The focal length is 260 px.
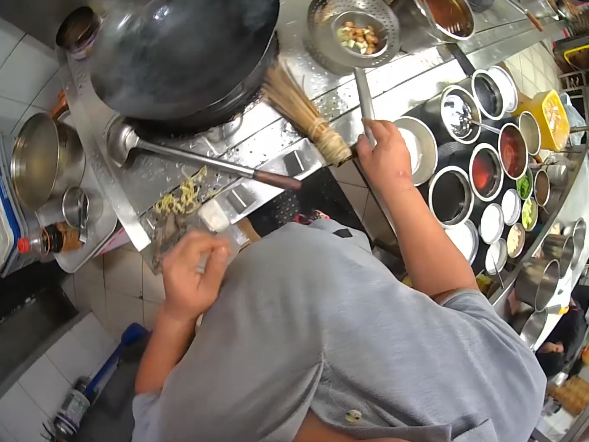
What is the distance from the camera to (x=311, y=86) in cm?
60.7

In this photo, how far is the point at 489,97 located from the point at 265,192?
73.9cm

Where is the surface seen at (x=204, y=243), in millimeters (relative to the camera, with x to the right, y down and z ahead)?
(-104, 27, 288)

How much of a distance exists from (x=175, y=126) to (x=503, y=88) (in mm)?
1052

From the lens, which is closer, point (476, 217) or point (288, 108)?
point (288, 108)

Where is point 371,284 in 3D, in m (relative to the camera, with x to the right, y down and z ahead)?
(0.082, 0.069, 0.264)

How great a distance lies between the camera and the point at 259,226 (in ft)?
4.44

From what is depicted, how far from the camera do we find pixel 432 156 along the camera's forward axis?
22.79 inches

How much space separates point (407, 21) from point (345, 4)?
173 millimetres

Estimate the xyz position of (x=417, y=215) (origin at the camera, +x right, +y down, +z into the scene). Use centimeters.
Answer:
(18.6, -0.6, 35.9)

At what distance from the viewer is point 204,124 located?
0.59 metres

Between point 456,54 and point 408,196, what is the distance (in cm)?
64.8

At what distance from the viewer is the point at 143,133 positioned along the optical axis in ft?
1.85

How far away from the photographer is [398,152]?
0.38 meters

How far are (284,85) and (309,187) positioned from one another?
33.90 inches

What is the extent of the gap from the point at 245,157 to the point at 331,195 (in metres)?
0.84

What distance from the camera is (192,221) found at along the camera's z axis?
592mm

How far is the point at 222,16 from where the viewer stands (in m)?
0.43

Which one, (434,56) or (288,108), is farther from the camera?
(434,56)

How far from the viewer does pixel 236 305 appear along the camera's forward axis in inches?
11.08
